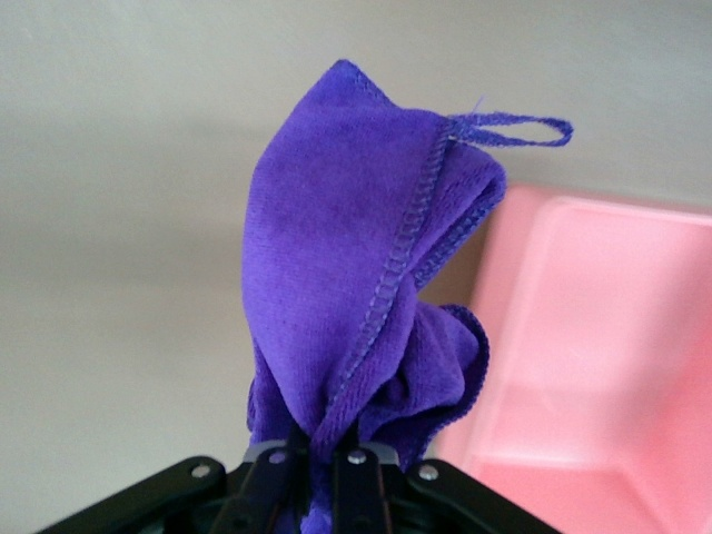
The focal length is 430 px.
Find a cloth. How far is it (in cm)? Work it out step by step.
Position in the image: (369, 189)
Edge pixels: (315, 460), (426, 110)
Apparent size = √((426 - 315)² + (460 - 110)²) = 367 px
Actual size ≈ 11.6 cm
Depth = focal length · actual size / apparent size = 430 · 11.6 / 367 = 13.6 cm
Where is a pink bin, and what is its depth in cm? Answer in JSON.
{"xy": [586, 427], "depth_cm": 45.3}
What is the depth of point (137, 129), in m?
0.33
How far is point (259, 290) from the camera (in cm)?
13.9
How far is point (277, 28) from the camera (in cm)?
31.0
